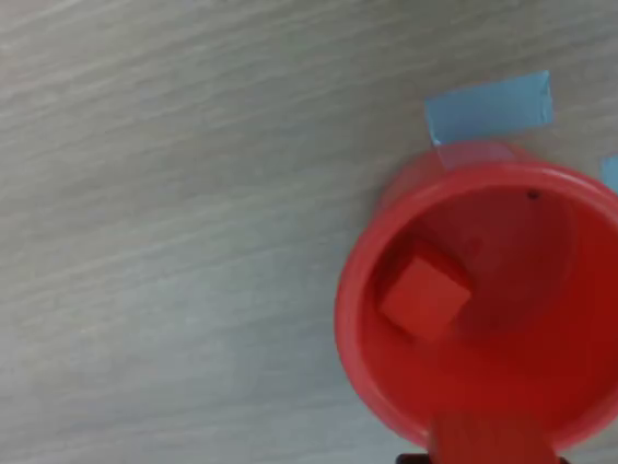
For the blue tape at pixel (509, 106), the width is 18 millimeters.
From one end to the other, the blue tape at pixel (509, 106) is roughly 44 millimeters.
